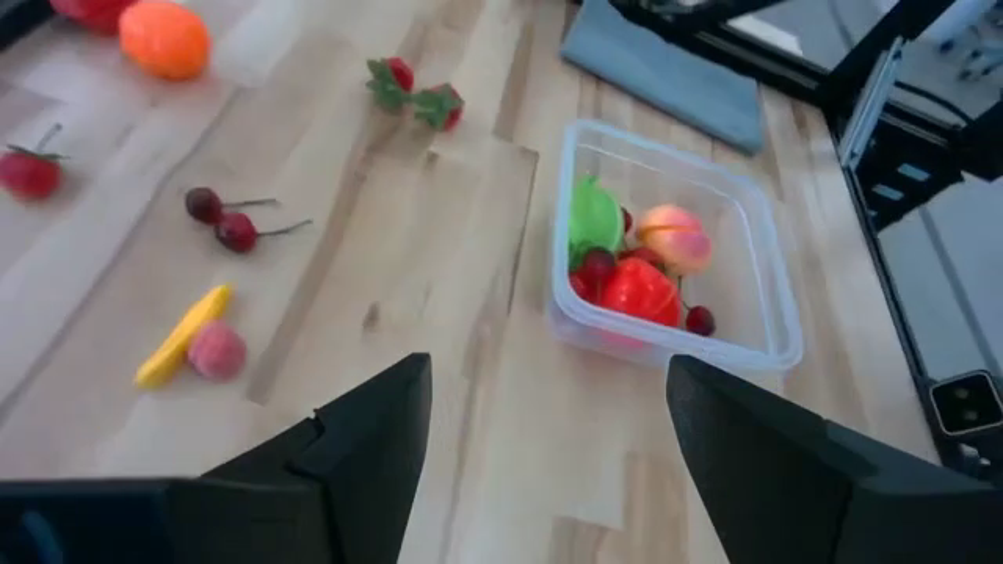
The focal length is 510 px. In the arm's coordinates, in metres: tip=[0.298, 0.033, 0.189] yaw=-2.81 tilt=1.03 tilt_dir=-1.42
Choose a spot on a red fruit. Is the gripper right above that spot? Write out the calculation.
Red fruit: pixel (28, 166)
Where the gripper would land: (416, 543)
Offset right in the picture ≈ -0.235 m
Offset up in the picture ≈ 0.165 m
Picture right, in the arm's axes = (cos(yaw), sin(yaw)) = (cos(-2.81), sin(-2.81)) = (-0.946, -0.326)
Picture up, in the arm's axes = (-sin(yaw), cos(yaw)) = (0.326, -0.946)
Move = offset right · picture right + offset up · picture up = -0.235 · (-0.946, -0.326) + 0.165 · (0.326, -0.946) = (0.276, -0.079) m
Goal = tip + move = (0.298, 0.033) + (0.276, -0.079) = (0.574, -0.046) m
Distance to move = √(0.276² + (-0.079)²) = 0.287 m
Lined up (within 0.02 m)? 0.287 ≥ 0.02, so no
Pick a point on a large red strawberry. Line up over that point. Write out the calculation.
Large red strawberry: pixel (436, 101)
Where the gripper would land: (416, 543)
Offset right in the picture ≈ -0.026 m (measured in the arm's xy plane; from this camera angle, the point appears right of the landing spot)
Offset up in the picture ≈ 0.301 m
Picture right, in the arm's axes = (cos(yaw), sin(yaw)) = (cos(-2.81), sin(-2.81)) = (-0.946, -0.326)
Picture up, in the arm's axes = (-sin(yaw), cos(yaw)) = (0.326, -0.946)
Move = offset right · picture right + offset up · picture up = -0.026 · (-0.946, -0.326) + 0.301 · (0.326, -0.946) = (0.123, -0.276) m
Goal = tip + move = (0.298, 0.033) + (0.123, -0.276) = (0.421, -0.243) m
Distance to move = √(0.123² + (-0.276)²) = 0.302 m
Lined up before moving (within 0.02 m)? 0.302 ≥ 0.02, so no
